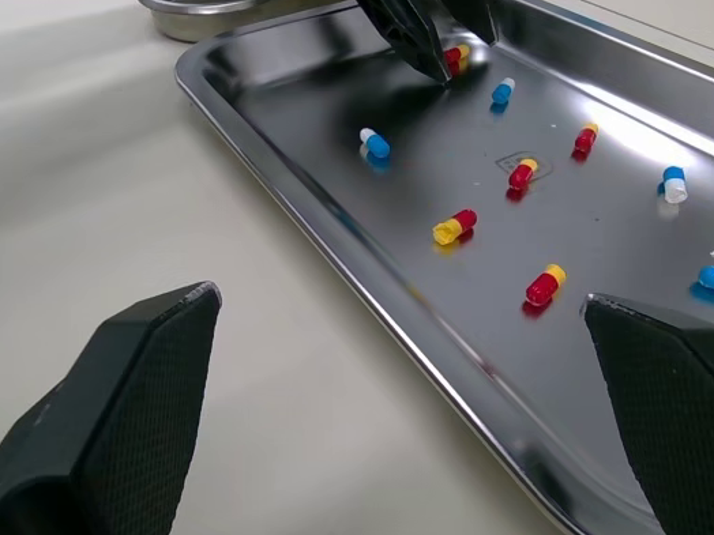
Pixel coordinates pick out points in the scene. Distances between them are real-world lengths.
As the crow flies, pixel [256, 515] to pixel [525, 364] is 0.088 m.
The front-to-back separation from pixel [525, 364] back to pixel [498, 274] is 0.028 m.
Between pixel [397, 31] and pixel [256, 515], the nearer to the camera turns out to be pixel [256, 515].
